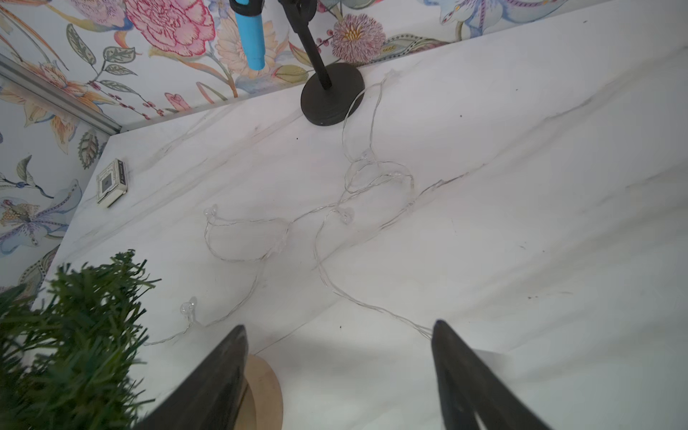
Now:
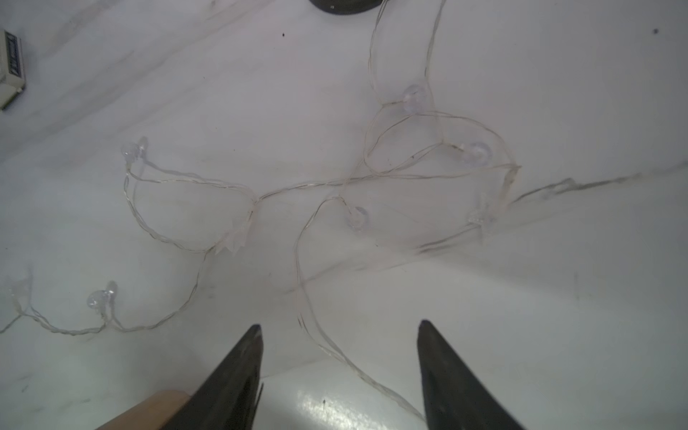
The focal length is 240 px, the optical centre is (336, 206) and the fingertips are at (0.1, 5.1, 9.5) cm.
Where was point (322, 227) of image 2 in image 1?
[328, 228]
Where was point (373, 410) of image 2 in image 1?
[371, 323]
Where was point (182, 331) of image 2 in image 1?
[246, 314]
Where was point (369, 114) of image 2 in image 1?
[345, 168]
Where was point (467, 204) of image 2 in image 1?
[399, 200]
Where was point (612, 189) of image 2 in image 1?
[461, 180]
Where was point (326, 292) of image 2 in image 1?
[334, 263]
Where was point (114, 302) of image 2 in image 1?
[195, 311]
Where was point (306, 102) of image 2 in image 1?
[312, 168]
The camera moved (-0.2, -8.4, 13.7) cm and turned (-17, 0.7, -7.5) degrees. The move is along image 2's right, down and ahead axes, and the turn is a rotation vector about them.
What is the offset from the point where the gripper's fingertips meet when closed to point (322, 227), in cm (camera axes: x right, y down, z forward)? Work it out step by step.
Same point in image 1: (328, 228)
Lens distortion: small
Corrected for the turn = (328, 228) rotated by (17, -0.7, 7.5) degrees = (327, 155)
Parallax in y = 155 - 227 = -72 px
Pixels from centre = 155 - 206 = -51 px
Depth = (focal length * move down - pixels from centre * move ahead) / parallax = (240 * (-8.4) - (-51) * 13.7) / (-72) = (-2016 - (-698.7)) / (-72) = -1317.3 / (-72) = 18.3 cm
Right of the camera = (x - centre x) * depth / focal length = (322 - 336) * 18.3 / 240 = -1.1 cm
Down from the camera = (y - centre y) * depth / focal length = (227 - 206) * 18.3 / 240 = 1.6 cm
Offset = (right, down, depth) - fingertips = (-1.1, 1.6, 18.3) - (0.1, 5.1, 9.5) = (-1.2, -3.5, 8.8) cm
If I closed now, would that point be between the fingertips? no
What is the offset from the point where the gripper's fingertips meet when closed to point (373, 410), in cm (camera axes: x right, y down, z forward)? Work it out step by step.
Same point in image 1: (371, 323)
Lens distortion: small
Corrected for the turn = (371, 323) rotated by (17, -0.7, 7.5) degrees = (355, 247)
Parallax in y = 247 - 410 = -163 px
Pixels from centre = 247 - 206 = 41 px
Depth = (focal length * move down - pixels from centre * move ahead) / parallax = (240 * (-8.4) - 41 * 13.7) / (-163) = (-2016 - 561.7) / (-163) = -2577.7 / (-163) = 15.8 cm
Right of the camera ~ 2.5 cm
Down from the camera ~ 12.6 cm
Offset = (right, down, depth) - fingertips = (2.5, 12.6, 15.8) - (0.1, 5.1, 9.5) = (2.4, 7.5, 6.3) cm
If I closed now, would that point be between the fingertips? no
